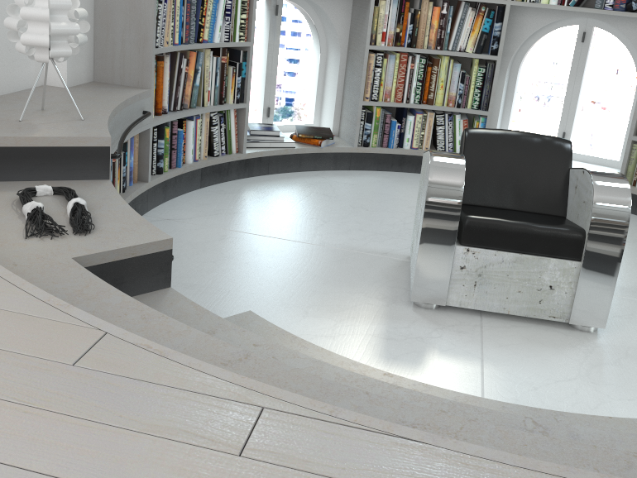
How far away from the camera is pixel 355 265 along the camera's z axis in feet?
12.0

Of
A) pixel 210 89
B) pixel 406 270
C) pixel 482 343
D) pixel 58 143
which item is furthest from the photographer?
pixel 210 89

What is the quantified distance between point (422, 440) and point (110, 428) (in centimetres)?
48

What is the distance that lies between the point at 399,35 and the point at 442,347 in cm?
281

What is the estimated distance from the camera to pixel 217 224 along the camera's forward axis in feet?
13.1

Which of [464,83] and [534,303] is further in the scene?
[464,83]

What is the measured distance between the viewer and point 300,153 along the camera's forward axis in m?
5.10

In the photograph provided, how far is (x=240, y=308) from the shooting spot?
10.1 ft

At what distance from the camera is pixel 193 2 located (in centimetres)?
405

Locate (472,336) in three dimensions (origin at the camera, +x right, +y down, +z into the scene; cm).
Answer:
(63, 40, 306)

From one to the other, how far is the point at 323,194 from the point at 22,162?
2309 millimetres

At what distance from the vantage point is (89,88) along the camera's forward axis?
12.1 ft

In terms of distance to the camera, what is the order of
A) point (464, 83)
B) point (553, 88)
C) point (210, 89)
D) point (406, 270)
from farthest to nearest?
point (553, 88), point (464, 83), point (210, 89), point (406, 270)

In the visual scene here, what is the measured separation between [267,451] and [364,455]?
0.48ft

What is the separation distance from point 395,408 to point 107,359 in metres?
0.61

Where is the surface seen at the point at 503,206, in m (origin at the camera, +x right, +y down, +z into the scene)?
(0.86, -0.15, 3.47)

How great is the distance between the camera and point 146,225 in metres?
2.41

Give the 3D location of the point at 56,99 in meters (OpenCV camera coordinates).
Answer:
(-1.22, -0.65, 3.33)

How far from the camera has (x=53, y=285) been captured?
1.93 m

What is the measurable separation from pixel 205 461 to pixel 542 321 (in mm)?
2479

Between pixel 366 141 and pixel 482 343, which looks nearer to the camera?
pixel 482 343

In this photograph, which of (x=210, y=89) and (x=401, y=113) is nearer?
(x=210, y=89)

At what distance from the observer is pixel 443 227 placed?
311 centimetres
